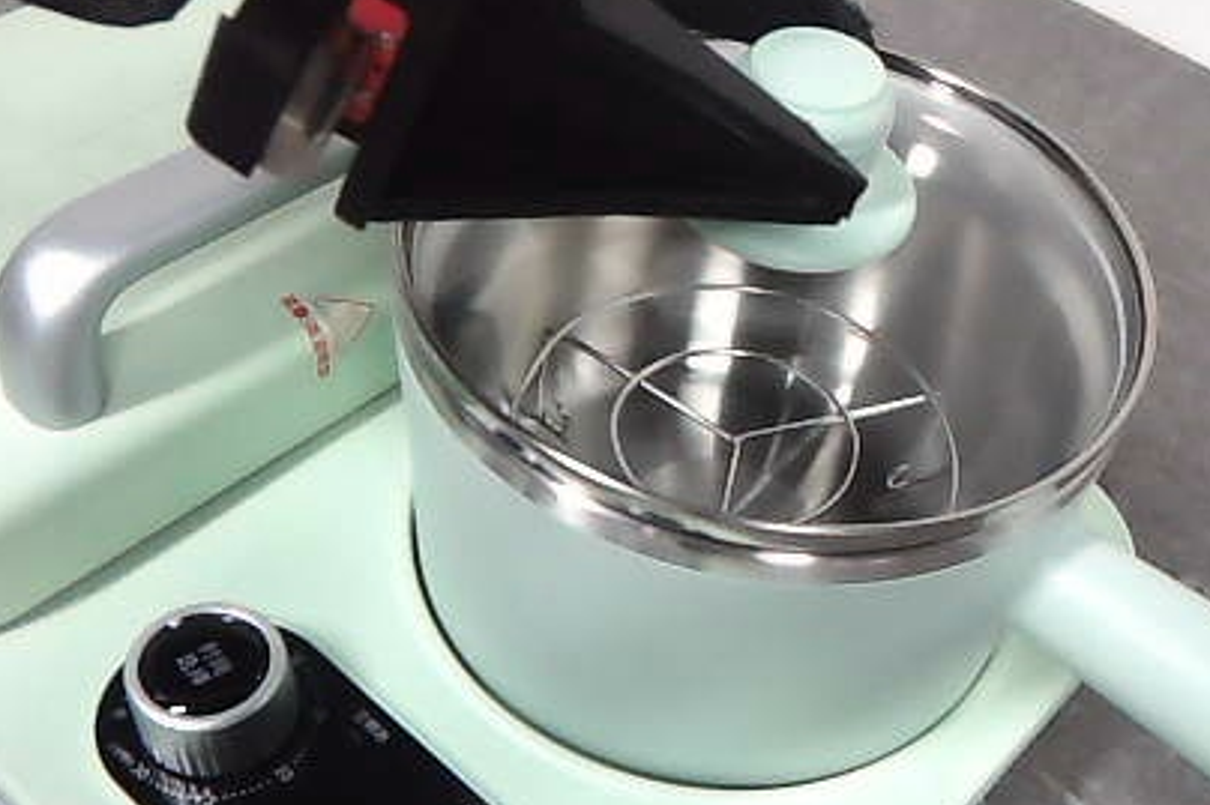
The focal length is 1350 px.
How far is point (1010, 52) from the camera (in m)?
0.607
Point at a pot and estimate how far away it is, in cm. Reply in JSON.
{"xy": [702, 549], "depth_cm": 23.8}
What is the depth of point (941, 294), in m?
0.320
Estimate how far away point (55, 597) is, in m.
0.313
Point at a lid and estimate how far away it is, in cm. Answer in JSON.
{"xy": [855, 423], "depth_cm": 33.6}
